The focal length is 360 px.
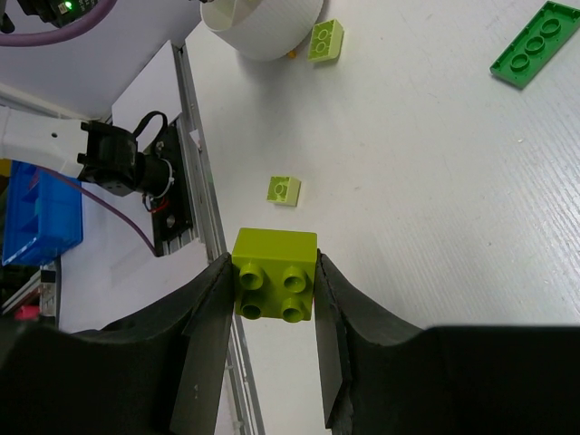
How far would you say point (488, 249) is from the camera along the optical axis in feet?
0.964

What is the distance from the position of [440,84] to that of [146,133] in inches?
21.38

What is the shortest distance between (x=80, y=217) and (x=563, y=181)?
0.879 metres

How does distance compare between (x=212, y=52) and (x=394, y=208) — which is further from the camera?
(x=212, y=52)

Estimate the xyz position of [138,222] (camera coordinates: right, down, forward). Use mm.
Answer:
(-276, -1, 642)

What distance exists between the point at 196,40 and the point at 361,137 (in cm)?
42.3

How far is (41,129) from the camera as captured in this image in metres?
0.434

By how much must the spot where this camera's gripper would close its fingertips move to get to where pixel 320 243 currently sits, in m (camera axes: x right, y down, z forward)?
(0.040, 0.006, 0.248)

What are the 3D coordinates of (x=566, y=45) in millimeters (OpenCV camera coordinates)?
(224, -144, 285)

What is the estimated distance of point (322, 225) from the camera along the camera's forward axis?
15.73 inches

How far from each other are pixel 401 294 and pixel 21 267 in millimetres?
1130

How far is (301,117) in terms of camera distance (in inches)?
17.62

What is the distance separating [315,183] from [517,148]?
201 millimetres

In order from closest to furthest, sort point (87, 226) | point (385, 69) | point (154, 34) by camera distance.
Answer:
1. point (385, 69)
2. point (154, 34)
3. point (87, 226)

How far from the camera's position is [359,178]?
381mm

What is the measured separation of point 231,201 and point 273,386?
24.5cm

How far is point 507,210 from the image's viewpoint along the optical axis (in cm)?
29.1

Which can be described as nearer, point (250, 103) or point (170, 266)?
point (250, 103)

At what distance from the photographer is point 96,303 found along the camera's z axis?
2.278ft

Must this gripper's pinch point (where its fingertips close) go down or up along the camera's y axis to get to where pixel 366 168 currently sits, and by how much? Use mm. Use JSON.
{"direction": "up", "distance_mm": 75}

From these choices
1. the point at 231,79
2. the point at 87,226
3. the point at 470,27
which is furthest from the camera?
the point at 87,226

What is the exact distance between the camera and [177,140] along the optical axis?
1.994ft

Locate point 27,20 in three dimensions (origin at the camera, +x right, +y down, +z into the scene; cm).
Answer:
(-44.1, -34.0, 59.1)

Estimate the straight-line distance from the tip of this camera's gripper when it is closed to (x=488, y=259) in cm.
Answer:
22.4

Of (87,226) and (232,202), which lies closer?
(232,202)

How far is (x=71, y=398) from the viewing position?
1.65 inches

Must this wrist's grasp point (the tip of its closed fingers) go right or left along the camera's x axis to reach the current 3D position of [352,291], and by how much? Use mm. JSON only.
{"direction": "right", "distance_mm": 24}
